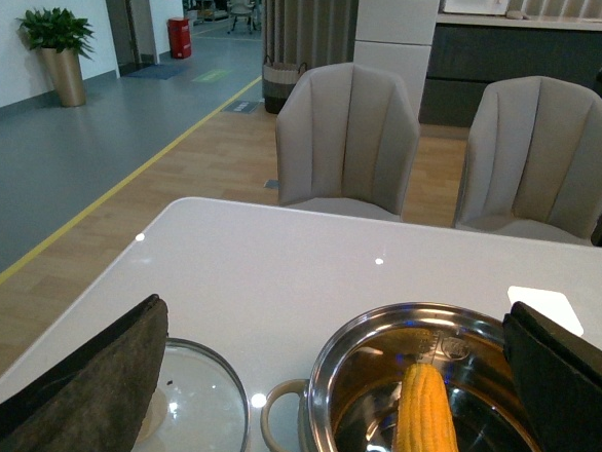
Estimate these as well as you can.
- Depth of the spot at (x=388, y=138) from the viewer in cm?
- About 131.9 cm.
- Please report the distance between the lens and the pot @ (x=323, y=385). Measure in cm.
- About 33.6 cm.
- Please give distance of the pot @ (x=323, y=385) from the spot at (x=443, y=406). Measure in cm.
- About 9.4 cm.
